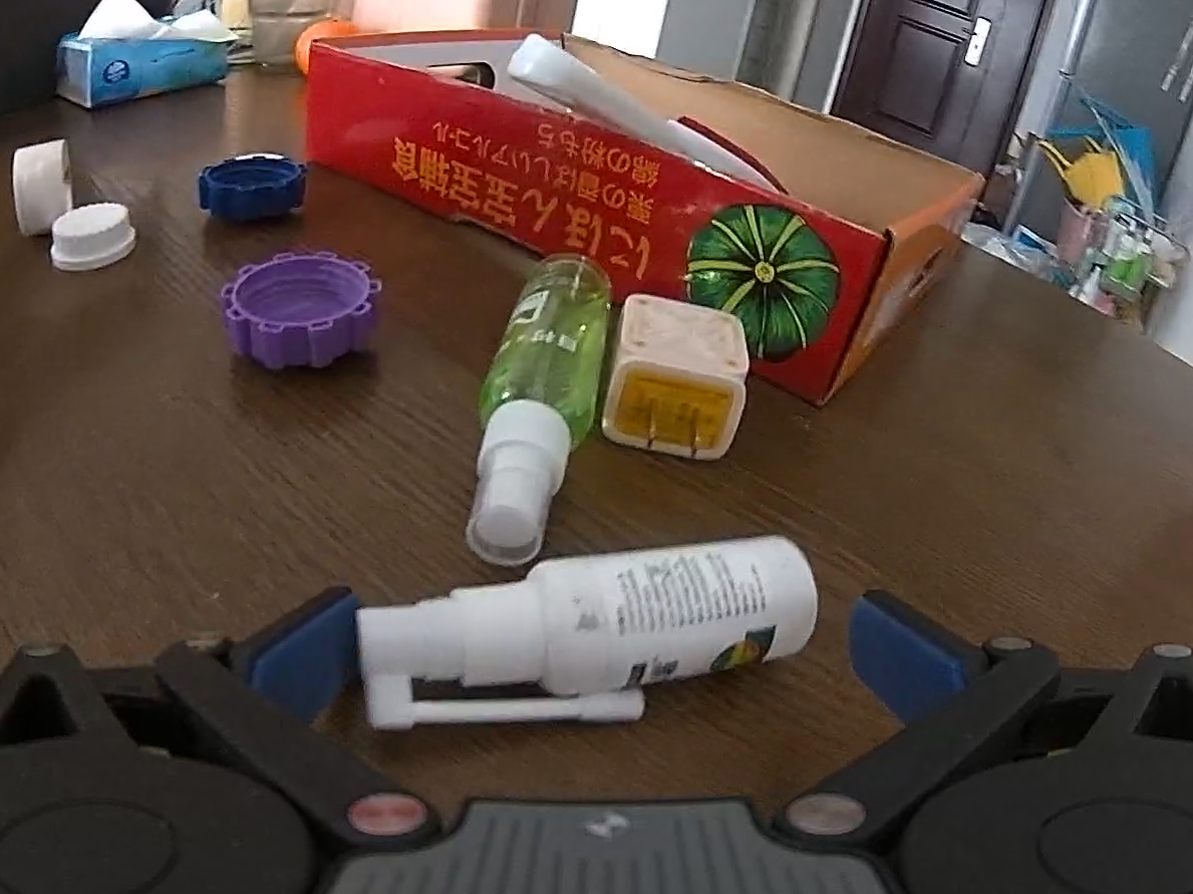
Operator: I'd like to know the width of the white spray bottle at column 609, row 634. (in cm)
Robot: 3.5 cm
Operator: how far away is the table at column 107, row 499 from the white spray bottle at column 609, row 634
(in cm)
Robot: 13.8 cm
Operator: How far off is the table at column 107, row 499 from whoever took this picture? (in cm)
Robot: 16.6 cm
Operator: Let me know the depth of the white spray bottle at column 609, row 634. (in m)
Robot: 0.141 m
